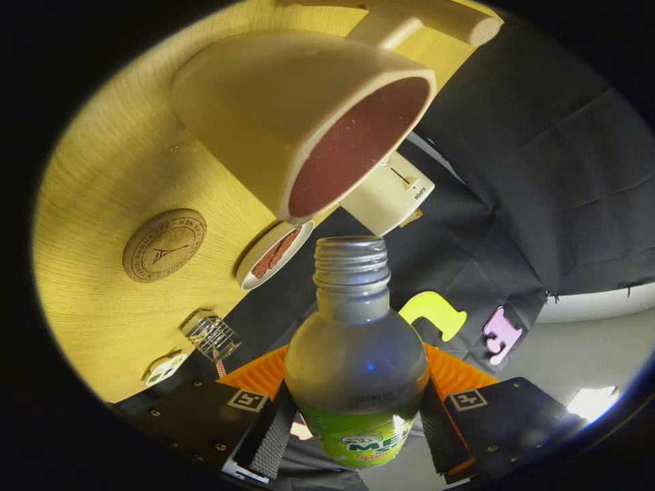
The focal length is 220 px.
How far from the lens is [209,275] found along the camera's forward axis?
30.2 centimetres

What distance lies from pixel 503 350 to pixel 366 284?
4.251 feet

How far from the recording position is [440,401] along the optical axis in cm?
6.0

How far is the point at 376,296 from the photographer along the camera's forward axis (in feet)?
0.276

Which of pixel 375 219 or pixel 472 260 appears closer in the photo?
pixel 375 219

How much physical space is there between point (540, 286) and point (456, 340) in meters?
0.784

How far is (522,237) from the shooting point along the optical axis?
79.3 cm

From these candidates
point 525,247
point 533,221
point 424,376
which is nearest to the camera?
point 424,376

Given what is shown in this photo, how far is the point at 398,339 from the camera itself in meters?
0.080

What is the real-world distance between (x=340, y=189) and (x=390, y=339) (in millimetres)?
82

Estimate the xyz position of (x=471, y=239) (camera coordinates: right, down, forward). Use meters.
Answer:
(0.616, -0.035, 0.819)

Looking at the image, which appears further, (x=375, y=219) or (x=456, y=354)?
(x=456, y=354)

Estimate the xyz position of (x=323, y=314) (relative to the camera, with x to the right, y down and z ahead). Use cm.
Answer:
(-0.2, 3.3, 8.9)

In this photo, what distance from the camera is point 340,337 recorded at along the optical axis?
8.0 cm

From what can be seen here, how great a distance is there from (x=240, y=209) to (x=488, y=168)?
93.6 centimetres

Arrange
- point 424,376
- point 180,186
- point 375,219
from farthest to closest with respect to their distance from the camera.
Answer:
point 375,219
point 180,186
point 424,376

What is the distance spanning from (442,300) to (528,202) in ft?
2.053

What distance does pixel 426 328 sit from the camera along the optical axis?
718 millimetres

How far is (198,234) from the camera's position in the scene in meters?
0.202

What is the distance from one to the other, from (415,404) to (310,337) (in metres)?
0.062

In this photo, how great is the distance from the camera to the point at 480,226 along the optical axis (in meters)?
0.839

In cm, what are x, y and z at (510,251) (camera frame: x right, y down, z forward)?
(90.7, 2.7, 84.9)
